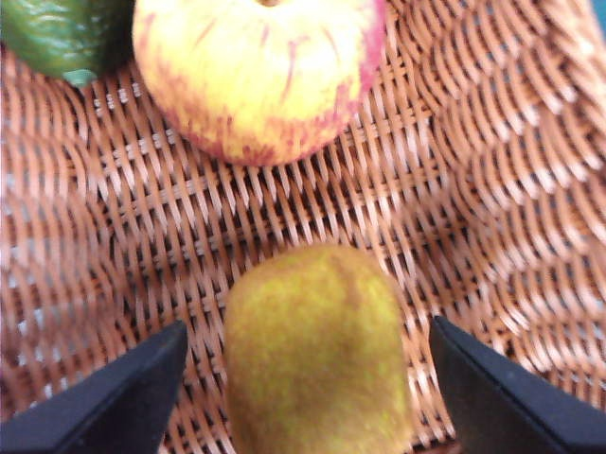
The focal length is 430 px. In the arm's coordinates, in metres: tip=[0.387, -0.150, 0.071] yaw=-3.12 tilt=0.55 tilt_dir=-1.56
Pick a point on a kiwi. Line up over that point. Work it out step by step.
Kiwi: pixel (318, 355)
Spot straight below the gripper: (313, 331)
Error right in the image ≈ 0.001 m
Error up in the image ≈ -0.005 m
Image right, in the arm's axes = (cos(yaw), sin(yaw)) = (cos(-3.12), sin(-3.12)) = (-1.000, -0.022)
Image up, in the arm's axes = (-sin(yaw), cos(yaw)) = (0.022, -1.000)
Move = error right * image right + error up * image up = 0.001 * (-1.000, -0.022) + (-0.005) * (0.022, -1.000) = (-0.001, 0.005) m
Target = tip + move = (0.387, -0.150) + (-0.001, 0.005) = (0.386, -0.145) m
Length of the move = sqrt((-0.001)^2 + 0.005^2) = 0.005 m
Lined up already (within 0.02 m)? 0.005 < 0.02, so yes
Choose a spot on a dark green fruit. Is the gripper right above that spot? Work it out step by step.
Dark green fruit: pixel (61, 39)
Spot straight below the gripper: (313, 331)
Error right in the image ≈ -0.075 m
Error up in the image ≈ 0.087 m
Image right, in the arm's axes = (cos(yaw), sin(yaw)) = (cos(-3.12), sin(-3.12)) = (-1.000, -0.022)
Image up, in the arm's axes = (-sin(yaw), cos(yaw)) = (0.022, -1.000)
Move = error right * image right + error up * image up = -0.075 * (-1.000, -0.022) + 0.087 * (0.022, -1.000) = (0.077, -0.085) m
Target = tip + move = (0.387, -0.150) + (0.077, -0.085) = (0.464, -0.235) m
Length of the move = sqrt(0.077^2 + (-0.085)^2) = 0.115 m
Lined up (within 0.02 m)? 0.115 >= 0.02, so no
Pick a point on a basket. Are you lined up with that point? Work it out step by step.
Basket: pixel (473, 188)
Spot straight below the gripper: (313, 331)
Error right in the image ≈ 0.060 m
Error up in the image ≈ 0.050 m
Image right, in the arm's axes = (cos(yaw), sin(yaw)) = (cos(-3.12), sin(-3.12)) = (-1.000, -0.022)
Image up, in the arm's axes = (-sin(yaw), cos(yaw)) = (0.022, -1.000)
Move = error right * image right + error up * image up = 0.060 * (-1.000, -0.022) + 0.050 * (0.022, -1.000) = (-0.059, -0.051) m
Target = tip + move = (0.387, -0.150) + (-0.059, -0.051) = (0.328, -0.201) m
Length of the move = sqrt((-0.059)^2 + (-0.051)^2) = 0.078 m
Lined up (within 0.02 m)? 0.078 >= 0.02, so no
